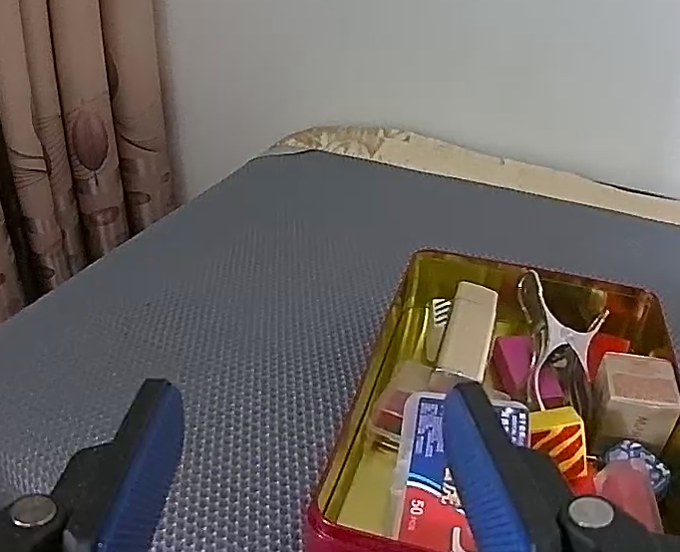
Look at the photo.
Query: How far apart, point to point, are the point at (108, 477) and the point at (654, 26)? Use centimeters. Format: JSON
Result: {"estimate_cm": 69}
Query: Between the point at (108, 477) and the point at (190, 432), which is nearer the lens? Format: JSON
Result: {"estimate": "point at (108, 477)"}
Query: From where the camera stands, is the point at (608, 180) or the point at (654, 26) closer? Format: JSON
Result: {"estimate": "point at (654, 26)"}
Query: Could you estimate how far the point at (189, 437) is from the camera? Use centimeters. Format: JSON
Result: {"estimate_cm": 35}
